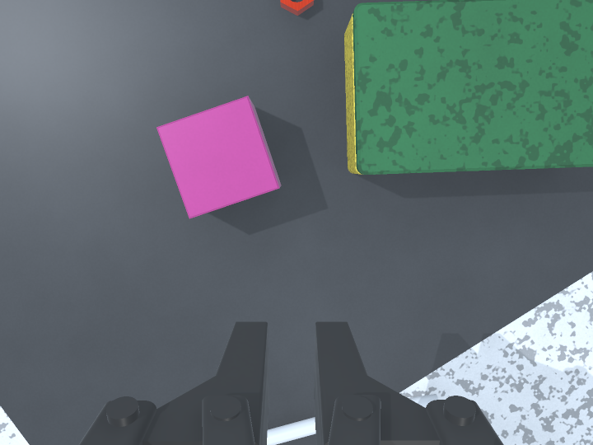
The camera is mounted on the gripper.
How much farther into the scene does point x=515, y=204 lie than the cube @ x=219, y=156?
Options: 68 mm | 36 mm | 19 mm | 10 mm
36 mm
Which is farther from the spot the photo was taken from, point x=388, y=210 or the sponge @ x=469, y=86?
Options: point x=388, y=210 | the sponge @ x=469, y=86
point x=388, y=210
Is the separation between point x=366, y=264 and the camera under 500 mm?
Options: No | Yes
Yes
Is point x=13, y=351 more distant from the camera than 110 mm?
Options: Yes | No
Yes
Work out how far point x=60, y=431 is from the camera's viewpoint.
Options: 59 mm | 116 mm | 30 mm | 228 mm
228 mm
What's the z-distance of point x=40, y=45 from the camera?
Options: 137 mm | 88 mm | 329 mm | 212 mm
212 mm
